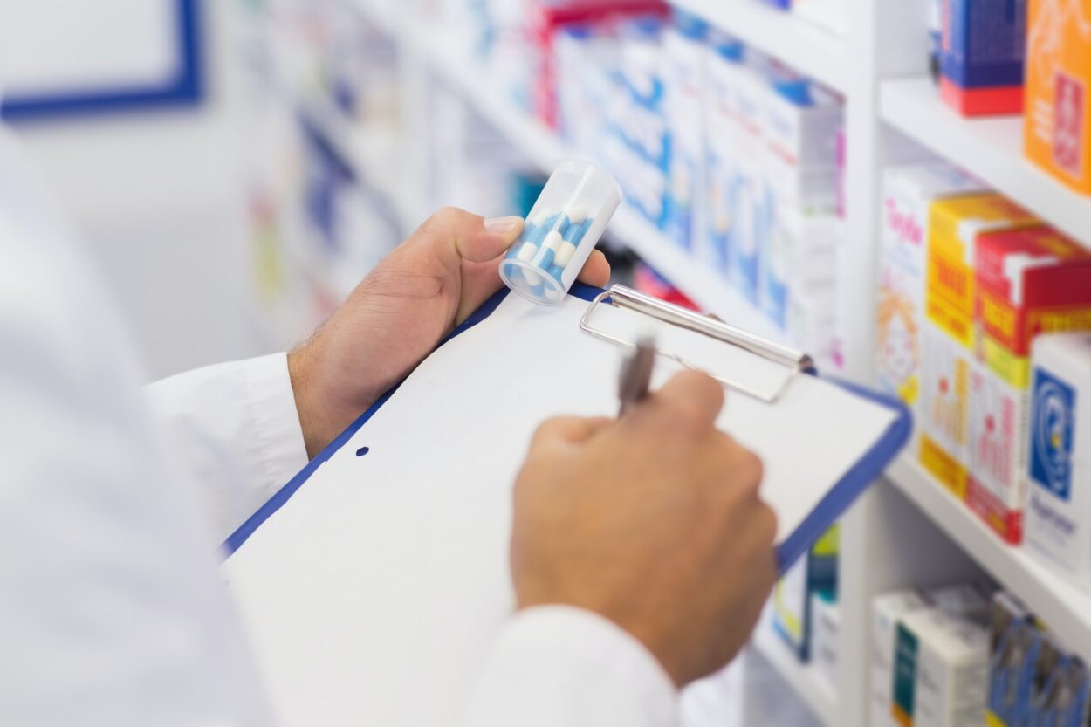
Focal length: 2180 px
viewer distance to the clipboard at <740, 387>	91.5 centimeters
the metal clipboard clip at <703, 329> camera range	94.5 centimeters
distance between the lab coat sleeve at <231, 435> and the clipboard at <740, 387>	25.9 centimeters
